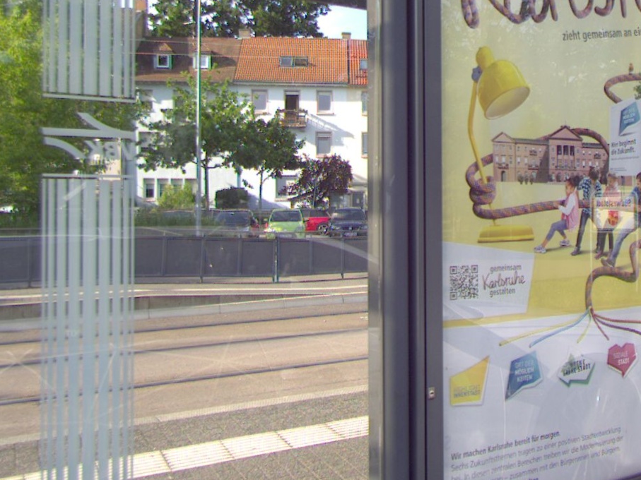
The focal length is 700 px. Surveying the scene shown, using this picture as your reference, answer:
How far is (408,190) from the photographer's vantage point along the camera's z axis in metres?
1.62

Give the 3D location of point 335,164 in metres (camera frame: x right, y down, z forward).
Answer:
(0.04, -0.18, 1.69)

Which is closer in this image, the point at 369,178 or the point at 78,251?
the point at 369,178

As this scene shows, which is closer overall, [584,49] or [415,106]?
[415,106]

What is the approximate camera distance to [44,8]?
4.86 feet

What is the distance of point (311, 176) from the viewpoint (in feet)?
5.43

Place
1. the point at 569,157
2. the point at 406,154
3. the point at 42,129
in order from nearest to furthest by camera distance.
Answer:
1. the point at 42,129
2. the point at 406,154
3. the point at 569,157

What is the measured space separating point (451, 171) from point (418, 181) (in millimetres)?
104

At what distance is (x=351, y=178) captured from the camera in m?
1.74

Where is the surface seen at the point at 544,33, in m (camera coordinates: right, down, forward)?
(0.64, -0.57, 1.90)

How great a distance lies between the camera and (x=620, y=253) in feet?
6.69

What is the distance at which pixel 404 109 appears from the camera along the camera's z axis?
164cm

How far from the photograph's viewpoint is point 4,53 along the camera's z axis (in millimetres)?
1351

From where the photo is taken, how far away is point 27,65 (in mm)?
1279

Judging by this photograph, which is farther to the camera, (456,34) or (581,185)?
(581,185)

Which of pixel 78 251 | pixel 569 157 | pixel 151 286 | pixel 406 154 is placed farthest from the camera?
pixel 78 251

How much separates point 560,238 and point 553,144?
0.85 ft

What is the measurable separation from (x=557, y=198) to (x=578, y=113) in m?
0.26

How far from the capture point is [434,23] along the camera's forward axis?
1797mm

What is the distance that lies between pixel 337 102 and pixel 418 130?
0.21 meters

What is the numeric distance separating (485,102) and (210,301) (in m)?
9.21

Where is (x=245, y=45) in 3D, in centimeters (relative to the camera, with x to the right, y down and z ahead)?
(-548, -1416, 5299)

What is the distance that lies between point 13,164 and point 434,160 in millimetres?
882
